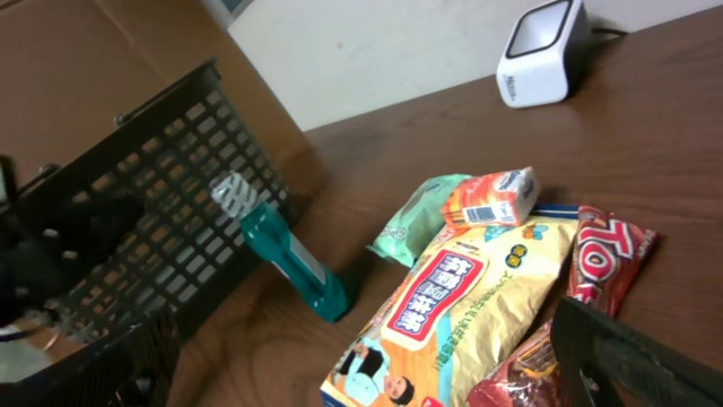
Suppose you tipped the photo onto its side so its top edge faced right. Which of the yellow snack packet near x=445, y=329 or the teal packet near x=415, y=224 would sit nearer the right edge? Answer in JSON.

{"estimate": "the teal packet"}

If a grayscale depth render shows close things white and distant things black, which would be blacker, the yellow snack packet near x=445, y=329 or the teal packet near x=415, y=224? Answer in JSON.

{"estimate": "the teal packet"}

